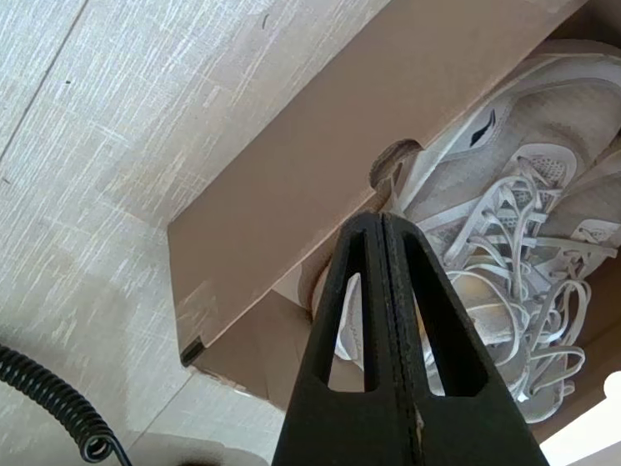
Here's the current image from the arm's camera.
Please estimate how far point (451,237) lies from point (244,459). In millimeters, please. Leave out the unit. 391
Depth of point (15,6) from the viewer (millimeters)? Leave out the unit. 291
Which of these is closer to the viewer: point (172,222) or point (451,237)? point (451,237)
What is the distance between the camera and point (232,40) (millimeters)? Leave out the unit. 333
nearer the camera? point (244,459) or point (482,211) point (482,211)
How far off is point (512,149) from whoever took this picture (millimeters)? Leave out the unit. 300
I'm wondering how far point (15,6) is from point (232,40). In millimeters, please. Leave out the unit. 114
